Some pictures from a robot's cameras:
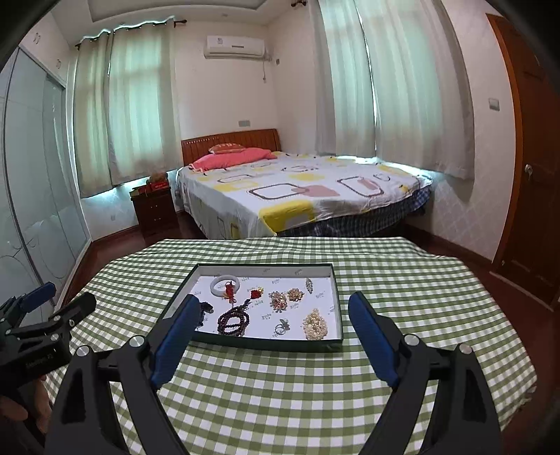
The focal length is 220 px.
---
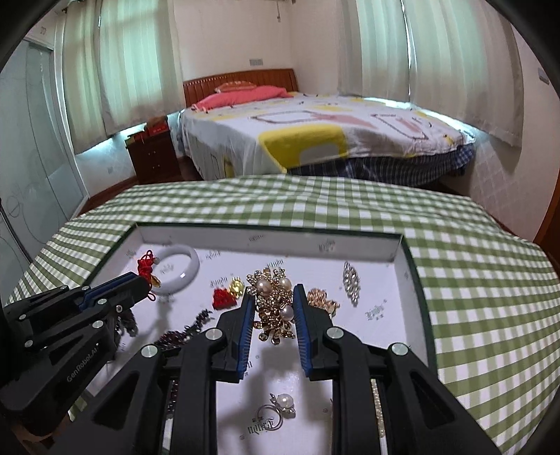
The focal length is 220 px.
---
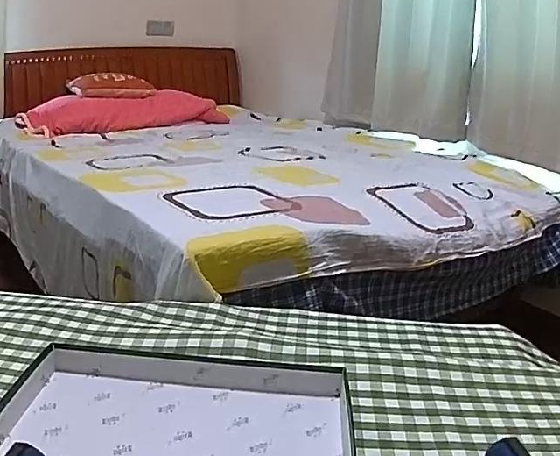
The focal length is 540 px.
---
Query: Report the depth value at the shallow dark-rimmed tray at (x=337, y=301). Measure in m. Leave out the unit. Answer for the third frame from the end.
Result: 0.37
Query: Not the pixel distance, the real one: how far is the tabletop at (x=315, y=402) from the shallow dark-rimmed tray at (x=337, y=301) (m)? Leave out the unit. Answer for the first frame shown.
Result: 0.19
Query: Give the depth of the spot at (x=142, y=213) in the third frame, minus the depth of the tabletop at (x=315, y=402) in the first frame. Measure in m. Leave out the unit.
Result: 0.71
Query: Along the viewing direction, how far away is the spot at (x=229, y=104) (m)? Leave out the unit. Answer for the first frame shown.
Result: 2.38
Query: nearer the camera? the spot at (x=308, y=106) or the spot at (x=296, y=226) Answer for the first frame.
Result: spot at (x=296, y=226)
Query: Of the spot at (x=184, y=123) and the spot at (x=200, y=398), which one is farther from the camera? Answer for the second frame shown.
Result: spot at (x=184, y=123)
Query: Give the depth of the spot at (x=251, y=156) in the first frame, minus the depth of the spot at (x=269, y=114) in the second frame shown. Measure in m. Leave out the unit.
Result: 1.58
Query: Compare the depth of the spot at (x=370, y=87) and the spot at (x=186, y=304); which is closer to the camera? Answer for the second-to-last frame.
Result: spot at (x=186, y=304)
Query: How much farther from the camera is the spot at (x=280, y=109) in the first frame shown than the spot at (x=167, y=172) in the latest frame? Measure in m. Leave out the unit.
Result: 1.30
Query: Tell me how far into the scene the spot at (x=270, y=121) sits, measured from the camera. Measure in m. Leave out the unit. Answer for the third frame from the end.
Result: 2.74
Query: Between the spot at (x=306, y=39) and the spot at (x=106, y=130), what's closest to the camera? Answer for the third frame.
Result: spot at (x=106, y=130)
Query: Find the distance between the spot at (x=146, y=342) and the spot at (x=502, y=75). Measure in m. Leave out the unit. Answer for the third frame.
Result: 1.61
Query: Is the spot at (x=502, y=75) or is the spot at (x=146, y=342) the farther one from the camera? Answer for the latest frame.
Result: spot at (x=502, y=75)
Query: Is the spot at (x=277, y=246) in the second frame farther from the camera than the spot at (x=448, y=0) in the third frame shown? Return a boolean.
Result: false
